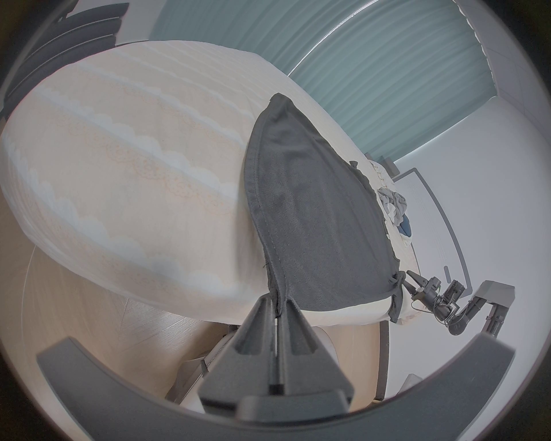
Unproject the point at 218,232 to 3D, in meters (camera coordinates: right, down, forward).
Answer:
(-0.043, 0.009, 0.109)

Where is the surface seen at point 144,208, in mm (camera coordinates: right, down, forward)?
(-87, -8, 80)

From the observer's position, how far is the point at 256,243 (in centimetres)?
12.5

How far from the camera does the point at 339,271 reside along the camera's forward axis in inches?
7.36

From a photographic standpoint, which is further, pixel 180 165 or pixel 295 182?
pixel 295 182

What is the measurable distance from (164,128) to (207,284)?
0.144 m

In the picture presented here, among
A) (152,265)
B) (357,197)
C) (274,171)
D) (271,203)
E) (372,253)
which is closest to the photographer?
(152,265)

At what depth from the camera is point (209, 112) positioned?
0.153m

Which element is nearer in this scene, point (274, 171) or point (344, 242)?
point (274, 171)

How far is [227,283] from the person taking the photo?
4.05 inches

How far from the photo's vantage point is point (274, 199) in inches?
6.10

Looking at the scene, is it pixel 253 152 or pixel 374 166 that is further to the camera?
pixel 374 166

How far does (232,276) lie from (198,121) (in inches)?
6.45

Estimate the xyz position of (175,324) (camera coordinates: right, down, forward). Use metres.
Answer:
(-0.304, 0.317, 0.345)

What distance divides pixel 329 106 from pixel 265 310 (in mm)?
1792

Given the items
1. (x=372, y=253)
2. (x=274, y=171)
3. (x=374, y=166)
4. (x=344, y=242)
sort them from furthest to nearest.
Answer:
(x=374, y=166)
(x=372, y=253)
(x=344, y=242)
(x=274, y=171)

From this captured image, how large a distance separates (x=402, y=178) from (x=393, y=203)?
1.265 meters

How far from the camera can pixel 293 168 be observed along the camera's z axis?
0.666 feet

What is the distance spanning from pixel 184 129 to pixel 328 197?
8.65 inches

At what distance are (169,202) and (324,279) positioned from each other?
0.171 metres

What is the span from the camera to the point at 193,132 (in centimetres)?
12.6

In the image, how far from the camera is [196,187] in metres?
0.109

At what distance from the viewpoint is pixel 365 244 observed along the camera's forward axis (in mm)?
267
